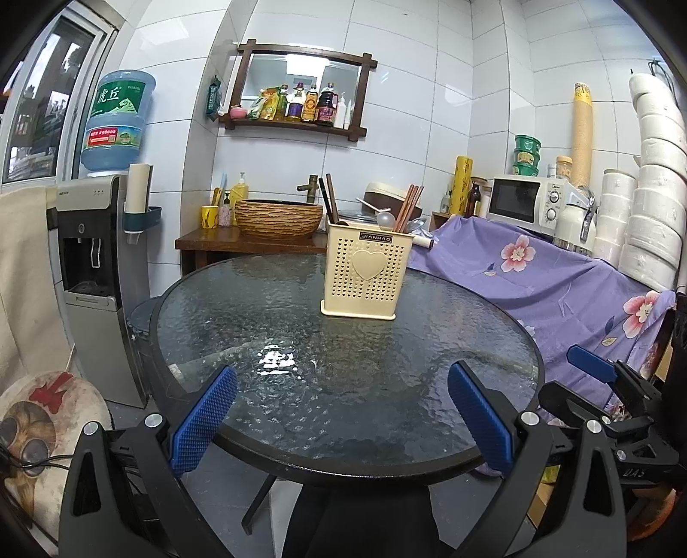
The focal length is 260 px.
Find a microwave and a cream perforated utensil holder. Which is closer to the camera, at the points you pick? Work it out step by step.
Microwave: at (528, 202), depth: about 89.0 cm
Cream perforated utensil holder: at (366, 258), depth: about 42.4 cm
Depths: 42.4 < 89.0
Answer: cream perforated utensil holder
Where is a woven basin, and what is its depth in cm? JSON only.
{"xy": [258, 217], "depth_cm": 93.6}
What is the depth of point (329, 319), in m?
0.447
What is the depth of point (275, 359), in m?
0.319
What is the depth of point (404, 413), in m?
0.255
